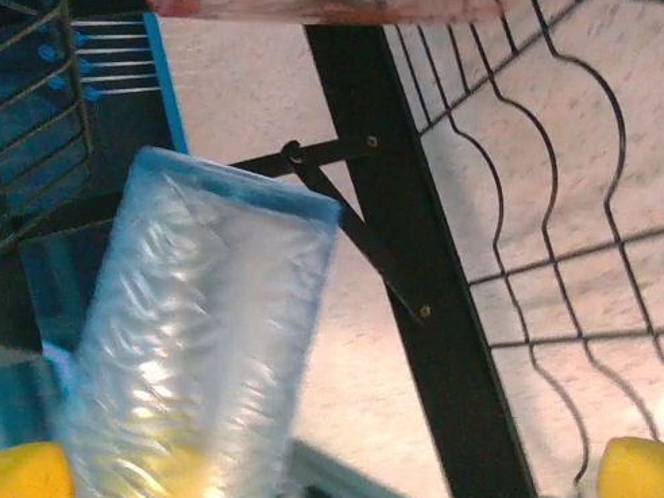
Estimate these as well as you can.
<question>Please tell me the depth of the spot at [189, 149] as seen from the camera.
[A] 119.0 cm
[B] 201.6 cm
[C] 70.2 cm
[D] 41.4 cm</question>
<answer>[C]</answer>
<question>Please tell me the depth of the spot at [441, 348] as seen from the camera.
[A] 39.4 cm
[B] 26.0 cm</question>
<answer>[B]</answer>
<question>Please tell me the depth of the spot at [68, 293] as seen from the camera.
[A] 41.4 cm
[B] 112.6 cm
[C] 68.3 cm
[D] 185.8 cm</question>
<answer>[C]</answer>
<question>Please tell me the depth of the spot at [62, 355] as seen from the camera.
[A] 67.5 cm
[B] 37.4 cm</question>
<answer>[A]</answer>
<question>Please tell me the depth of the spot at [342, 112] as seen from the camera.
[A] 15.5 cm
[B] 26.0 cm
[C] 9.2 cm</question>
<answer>[B]</answer>
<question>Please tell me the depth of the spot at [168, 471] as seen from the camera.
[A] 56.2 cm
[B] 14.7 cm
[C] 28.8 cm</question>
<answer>[B]</answer>
